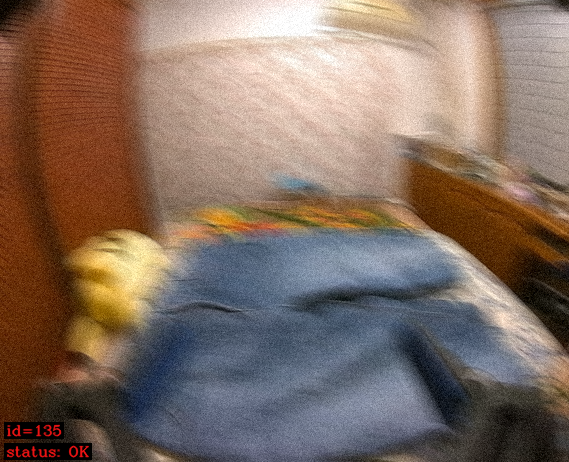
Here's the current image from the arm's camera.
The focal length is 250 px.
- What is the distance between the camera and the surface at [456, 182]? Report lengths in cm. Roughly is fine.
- 146 centimeters
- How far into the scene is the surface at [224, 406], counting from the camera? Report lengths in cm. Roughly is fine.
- 20 centimeters
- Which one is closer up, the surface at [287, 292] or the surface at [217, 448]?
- The surface at [217, 448]
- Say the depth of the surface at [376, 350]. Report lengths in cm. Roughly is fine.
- 26 centimeters
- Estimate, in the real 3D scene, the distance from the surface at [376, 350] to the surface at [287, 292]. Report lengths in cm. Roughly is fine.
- 17 centimeters
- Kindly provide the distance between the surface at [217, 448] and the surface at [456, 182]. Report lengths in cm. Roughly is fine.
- 190 centimeters
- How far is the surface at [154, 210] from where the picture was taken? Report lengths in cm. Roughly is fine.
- 218 centimeters
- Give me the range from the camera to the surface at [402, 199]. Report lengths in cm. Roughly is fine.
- 225 centimeters
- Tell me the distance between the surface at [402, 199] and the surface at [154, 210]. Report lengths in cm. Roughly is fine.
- 235 centimeters
